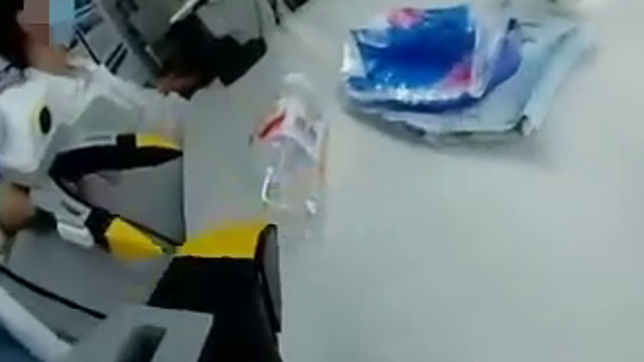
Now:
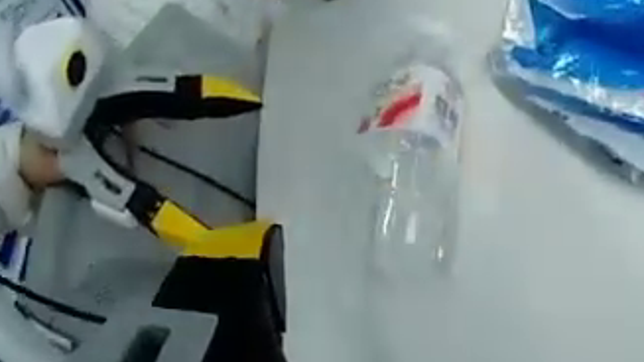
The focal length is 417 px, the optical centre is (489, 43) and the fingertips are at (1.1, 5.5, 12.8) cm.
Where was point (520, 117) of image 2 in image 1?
[360, 125]
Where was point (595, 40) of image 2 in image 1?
[403, 60]
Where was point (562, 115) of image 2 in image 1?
[383, 114]
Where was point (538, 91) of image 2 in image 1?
[367, 103]
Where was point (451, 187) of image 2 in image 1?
[315, 176]
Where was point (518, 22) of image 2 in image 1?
[351, 60]
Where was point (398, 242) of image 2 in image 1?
[278, 208]
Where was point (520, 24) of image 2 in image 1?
[352, 61]
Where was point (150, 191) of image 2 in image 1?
[103, 212]
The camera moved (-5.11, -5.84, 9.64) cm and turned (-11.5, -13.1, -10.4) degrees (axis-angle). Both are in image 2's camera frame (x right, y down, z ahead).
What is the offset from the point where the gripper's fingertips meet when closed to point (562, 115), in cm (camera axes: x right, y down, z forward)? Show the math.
Match in image 1: (383, 114)
Lens distortion: small
With the camera's turn undone = (383, 114) rotated by (11.5, 13.1, 10.4) degrees = (478, 18)
Parallax in y = 18 - 115 = -97 px
Pixels from centre = 18 - 43 = -25 px
Depth = (focal length · move down - pixels from centre · move ahead) / parallax = (417 · (-5.84) - (-25) · 9.64) / (-97) = (-2435.28 - (-241)) / (-97) = -2194.28 / (-97) = 22.6 cm
Right of the camera = (x - centre x) · depth / focal length = (562 - 489) · 22.6 / 417 = 4.0 cm
Down from the camera = (y - centre y) · depth / focal length = (115 - 43) · 22.6 / 417 = 3.9 cm
From the fingertips = (right, down, depth) - fingertips = (4.0, 3.9, 22.6) - (1.1, 5.5, 12.8) = (2.9, -1.6, 9.8) cm
Between the fingers? no
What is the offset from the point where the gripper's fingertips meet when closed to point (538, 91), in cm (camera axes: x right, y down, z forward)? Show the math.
Match in image 1: (367, 103)
Lens distortion: small
With the camera's turn undone = (367, 103) rotated by (11.5, 13.1, 10.4) degrees = (465, 5)
Parallax in y = 5 - 91 = -86 px
Pixels from centre = 5 - 43 = -38 px
Depth = (focal length · move down - pixels from centre · move ahead) / parallax = (417 · (-5.84) - (-38) · 9.64) / (-86) = (-2435.28 - (-366.32)) / (-86) = -2068.96 / (-86) = 24.1 cm
Right of the camera = (x - centre x) · depth / focal length = (538 - 489) · 24.1 / 417 = 2.8 cm
Down from the camera = (y - centre y) · depth / focal length = (91 - 43) · 24.1 / 417 = 2.8 cm
From the fingertips = (right, down, depth) - fingertips = (2.8, 2.8, 24.1) - (1.1, 5.5, 12.8) = (1.7, -2.7, 11.3) cm
Between the fingers? no
